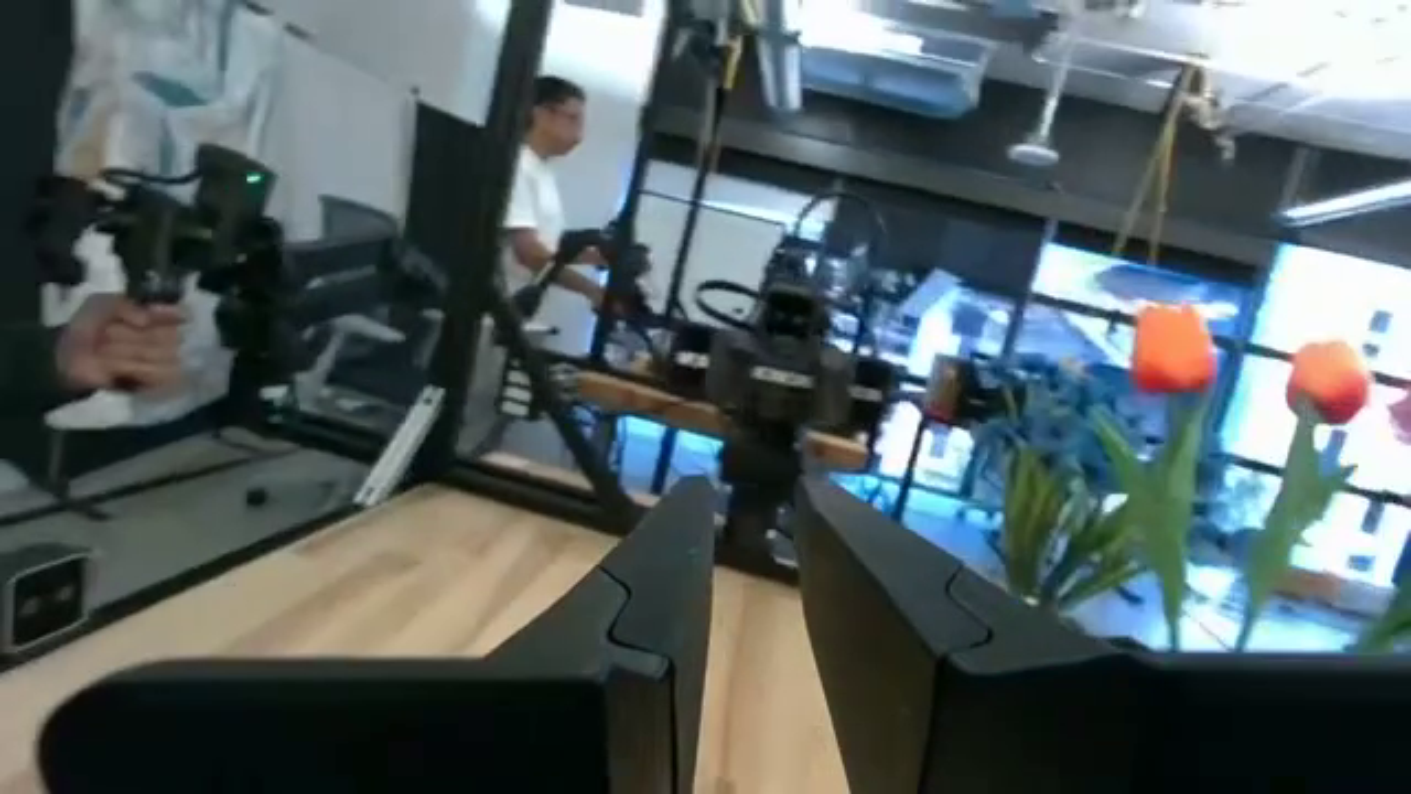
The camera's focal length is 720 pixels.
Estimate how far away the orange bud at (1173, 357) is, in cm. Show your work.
Actual size ≈ 4.1 cm
Opposite edges: (1173, 307), (1173, 391)
Apparent size = 391 − 307 = 84 px
Distance from the camera = focal length × actual size / apparent size = 720 × 4.1 / 84 = 35.1 cm
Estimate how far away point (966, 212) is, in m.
4.477
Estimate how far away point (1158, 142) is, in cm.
433.8
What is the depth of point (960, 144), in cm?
445.3
